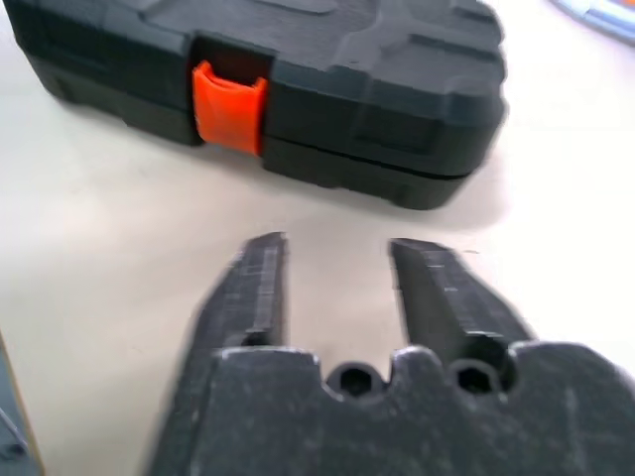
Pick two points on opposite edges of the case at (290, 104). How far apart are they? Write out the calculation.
Actual size ≈ 21.0 cm
Opposite edges: (80, 104), (504, 104)
Apparent size = 504 - 80 = 424 px
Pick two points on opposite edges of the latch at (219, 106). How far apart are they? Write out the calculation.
Actual size ≈ 3.1 cm
Opposite edges: (194, 103), (262, 111)
Apparent size = √((262 - 194)² + (111 - 103)²) = 68 px
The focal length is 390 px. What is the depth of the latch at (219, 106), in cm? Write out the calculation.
Distance from the camera = focal length · actual size / apparent size = 390 · 3.1 / 68 = 17.8 cm
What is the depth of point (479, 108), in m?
0.164
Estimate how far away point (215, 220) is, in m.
0.173
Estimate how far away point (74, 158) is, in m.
0.183
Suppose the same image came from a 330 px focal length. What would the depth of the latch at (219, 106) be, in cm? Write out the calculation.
Distance from the camera = focal length · actual size / apparent size = 330 · 3.1 / 68 = 15.0 cm
